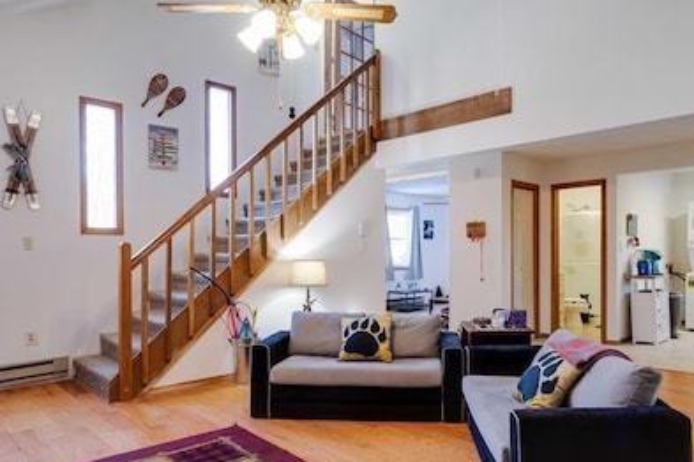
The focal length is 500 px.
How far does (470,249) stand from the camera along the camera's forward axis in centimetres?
597

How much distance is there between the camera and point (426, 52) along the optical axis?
5.97m

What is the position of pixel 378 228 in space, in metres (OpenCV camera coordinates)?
(0.42, -0.02, 6.16)

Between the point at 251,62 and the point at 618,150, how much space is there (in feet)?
15.5

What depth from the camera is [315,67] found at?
7.59m

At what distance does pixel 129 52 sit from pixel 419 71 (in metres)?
3.19

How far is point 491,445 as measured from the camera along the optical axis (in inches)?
88.3

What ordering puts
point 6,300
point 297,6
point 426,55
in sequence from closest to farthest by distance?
point 297,6 < point 6,300 < point 426,55

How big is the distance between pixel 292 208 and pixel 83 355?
2537 millimetres

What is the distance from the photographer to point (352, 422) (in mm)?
3539

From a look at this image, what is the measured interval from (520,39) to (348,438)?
4.08m

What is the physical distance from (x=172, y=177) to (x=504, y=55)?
3887 millimetres

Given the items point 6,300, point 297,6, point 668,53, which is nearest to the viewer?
point 297,6

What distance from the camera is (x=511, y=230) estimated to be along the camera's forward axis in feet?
19.2

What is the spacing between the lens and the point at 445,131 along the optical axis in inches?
224

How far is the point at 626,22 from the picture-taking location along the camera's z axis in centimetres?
420

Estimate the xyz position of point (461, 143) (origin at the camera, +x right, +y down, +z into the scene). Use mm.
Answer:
(1289, -953, 5509)

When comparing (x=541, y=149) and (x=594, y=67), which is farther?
(x=541, y=149)

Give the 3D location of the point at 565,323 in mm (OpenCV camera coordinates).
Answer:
(3149, 1328, 6859)

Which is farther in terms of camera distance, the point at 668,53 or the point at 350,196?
the point at 350,196

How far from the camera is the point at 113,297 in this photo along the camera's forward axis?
5562 millimetres

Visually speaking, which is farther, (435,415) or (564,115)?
(564,115)

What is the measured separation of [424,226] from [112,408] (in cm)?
762
